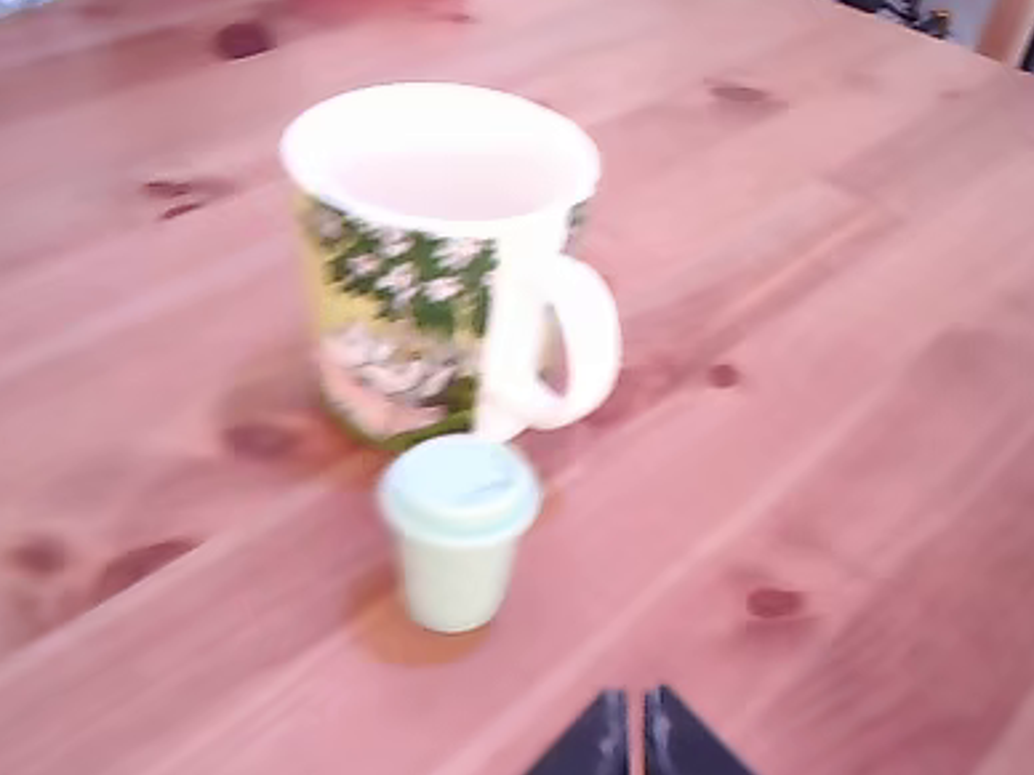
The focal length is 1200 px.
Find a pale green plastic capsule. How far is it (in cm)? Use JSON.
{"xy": [454, 531], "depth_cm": 27.0}
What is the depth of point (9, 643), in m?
0.280
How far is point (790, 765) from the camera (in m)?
0.279
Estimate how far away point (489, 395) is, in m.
0.334
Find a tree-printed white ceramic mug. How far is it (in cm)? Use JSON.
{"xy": [438, 262], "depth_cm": 29.9}
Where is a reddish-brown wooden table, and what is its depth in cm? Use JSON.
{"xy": [1006, 475], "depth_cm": 37.1}
